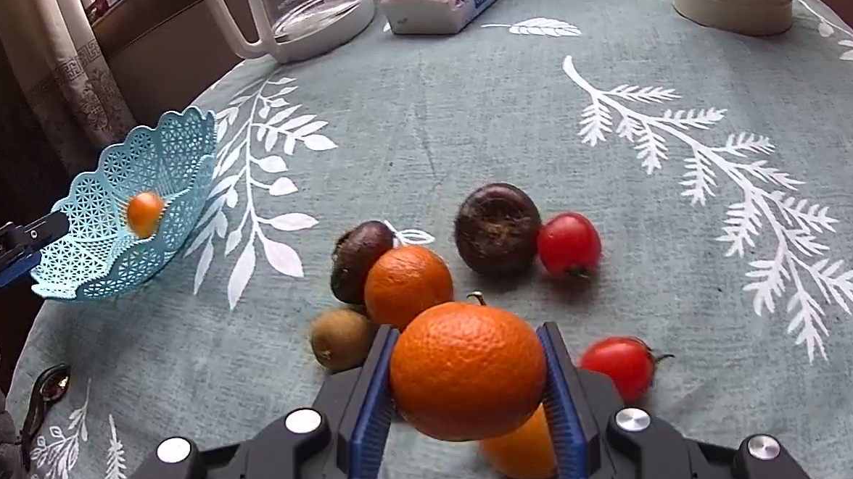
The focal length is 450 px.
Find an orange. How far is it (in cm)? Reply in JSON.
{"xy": [466, 363], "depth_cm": 9.2}
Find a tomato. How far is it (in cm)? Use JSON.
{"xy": [566, 242], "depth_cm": 18.6}
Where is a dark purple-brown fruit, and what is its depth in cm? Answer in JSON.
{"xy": [498, 219], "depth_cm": 20.3}
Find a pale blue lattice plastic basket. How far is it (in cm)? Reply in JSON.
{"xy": [99, 261], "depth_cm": 29.7}
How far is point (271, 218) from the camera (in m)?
0.28
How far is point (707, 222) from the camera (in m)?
0.20
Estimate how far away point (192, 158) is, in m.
0.35
